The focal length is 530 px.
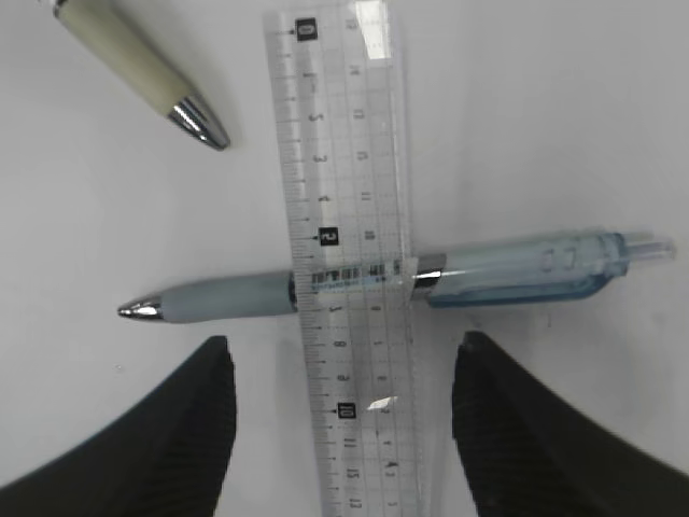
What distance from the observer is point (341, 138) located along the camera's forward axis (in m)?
0.132

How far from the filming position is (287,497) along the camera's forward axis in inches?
6.43

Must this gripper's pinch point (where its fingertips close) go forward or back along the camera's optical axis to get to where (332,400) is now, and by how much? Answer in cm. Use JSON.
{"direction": "forward", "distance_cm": 2.9}

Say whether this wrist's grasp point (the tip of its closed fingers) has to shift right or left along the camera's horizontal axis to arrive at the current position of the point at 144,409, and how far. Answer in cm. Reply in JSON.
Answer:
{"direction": "left", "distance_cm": 3.2}

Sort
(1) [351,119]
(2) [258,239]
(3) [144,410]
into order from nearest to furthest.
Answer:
(3) [144,410] < (1) [351,119] < (2) [258,239]

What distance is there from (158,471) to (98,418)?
0.375 feet

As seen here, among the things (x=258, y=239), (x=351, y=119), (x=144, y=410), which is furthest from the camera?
(x=258, y=239)

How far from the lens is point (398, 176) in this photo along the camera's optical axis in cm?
13.7

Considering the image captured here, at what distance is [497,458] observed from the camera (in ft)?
0.301

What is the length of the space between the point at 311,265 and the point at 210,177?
4.2 centimetres

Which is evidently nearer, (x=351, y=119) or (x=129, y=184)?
(x=351, y=119)

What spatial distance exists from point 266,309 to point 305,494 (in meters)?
0.061

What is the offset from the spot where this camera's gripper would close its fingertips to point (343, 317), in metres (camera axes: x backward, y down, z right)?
(-0.023, -0.004, 0.000)

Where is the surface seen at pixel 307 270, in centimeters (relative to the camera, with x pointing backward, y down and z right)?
(-14.1, 0.9, -1.0)

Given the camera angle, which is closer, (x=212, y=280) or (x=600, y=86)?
(x=600, y=86)

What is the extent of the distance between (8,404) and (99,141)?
3.76 inches

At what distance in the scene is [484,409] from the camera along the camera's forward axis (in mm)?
97

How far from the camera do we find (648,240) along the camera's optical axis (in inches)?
5.33

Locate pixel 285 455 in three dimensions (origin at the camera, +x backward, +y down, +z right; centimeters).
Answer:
(-16.2, 6.6, -1.8)

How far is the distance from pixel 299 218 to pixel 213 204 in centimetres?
3.3

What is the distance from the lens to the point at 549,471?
70 mm

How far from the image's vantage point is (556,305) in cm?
14.2

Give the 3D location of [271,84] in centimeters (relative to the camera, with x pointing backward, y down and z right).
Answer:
(-13.2, -3.8, -1.9)

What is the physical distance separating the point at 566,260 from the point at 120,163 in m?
0.129

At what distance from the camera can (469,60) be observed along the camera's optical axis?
0.452ft

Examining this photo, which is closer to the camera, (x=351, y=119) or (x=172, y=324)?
(x=351, y=119)

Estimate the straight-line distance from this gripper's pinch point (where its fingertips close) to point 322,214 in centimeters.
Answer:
3.5
